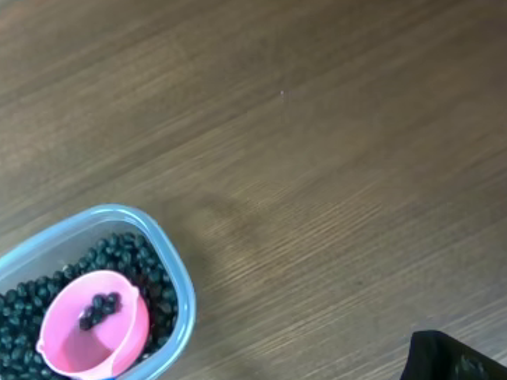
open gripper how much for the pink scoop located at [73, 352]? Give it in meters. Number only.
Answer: 0.074
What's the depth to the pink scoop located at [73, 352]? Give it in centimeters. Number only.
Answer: 31.5
